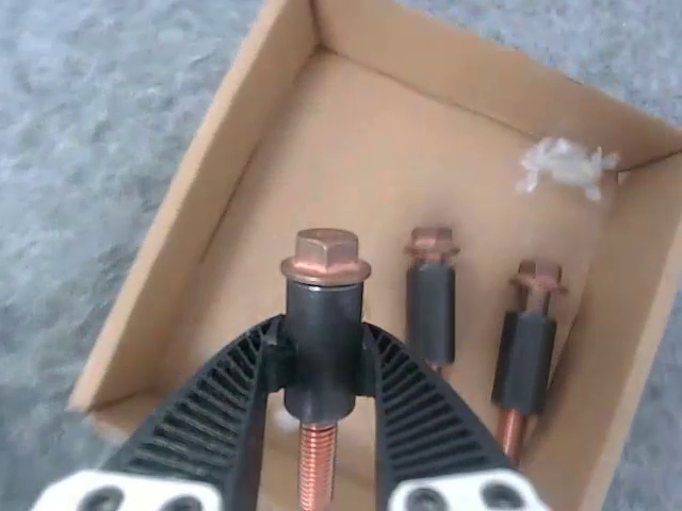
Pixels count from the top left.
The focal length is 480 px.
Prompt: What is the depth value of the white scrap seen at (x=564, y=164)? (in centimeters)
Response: Around 19.3 centimeters.

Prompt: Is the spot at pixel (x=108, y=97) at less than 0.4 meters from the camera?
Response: yes

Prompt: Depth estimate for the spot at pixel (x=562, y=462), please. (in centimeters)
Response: It's roughly 16.6 centimeters from the lens.

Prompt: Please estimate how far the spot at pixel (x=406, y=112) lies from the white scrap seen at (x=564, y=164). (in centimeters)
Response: Roughly 6.9 centimeters in a straight line.

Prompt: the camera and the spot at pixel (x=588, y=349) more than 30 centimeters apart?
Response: no

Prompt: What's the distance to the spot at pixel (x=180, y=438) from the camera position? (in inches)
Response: Around 3.4 inches.

